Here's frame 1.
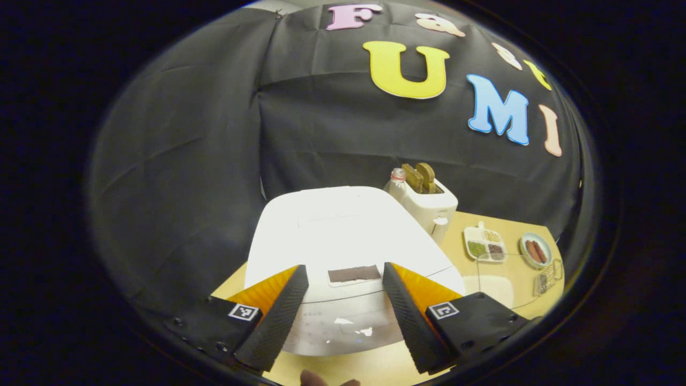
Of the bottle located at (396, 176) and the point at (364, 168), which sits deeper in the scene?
The point at (364, 168).
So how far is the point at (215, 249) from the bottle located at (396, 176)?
29.3 inches.
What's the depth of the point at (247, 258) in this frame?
27.7 inches.
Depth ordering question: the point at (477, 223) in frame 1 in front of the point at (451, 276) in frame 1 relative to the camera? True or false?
False.
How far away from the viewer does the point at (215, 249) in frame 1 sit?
21.1 inches.
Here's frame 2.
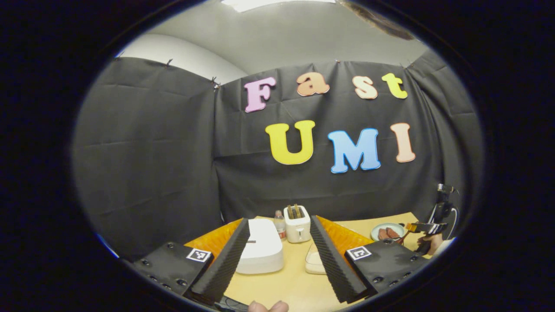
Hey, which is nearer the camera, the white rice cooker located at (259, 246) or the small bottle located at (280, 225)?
The white rice cooker.
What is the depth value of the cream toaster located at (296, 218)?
27.1 inches.
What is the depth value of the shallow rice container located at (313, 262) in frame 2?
17.0 inches.
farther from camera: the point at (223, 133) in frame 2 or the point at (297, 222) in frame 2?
The point at (223, 133) in frame 2.
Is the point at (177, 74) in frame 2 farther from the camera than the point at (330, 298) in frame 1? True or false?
True.
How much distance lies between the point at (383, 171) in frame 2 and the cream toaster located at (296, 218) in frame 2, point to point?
25.3 inches.
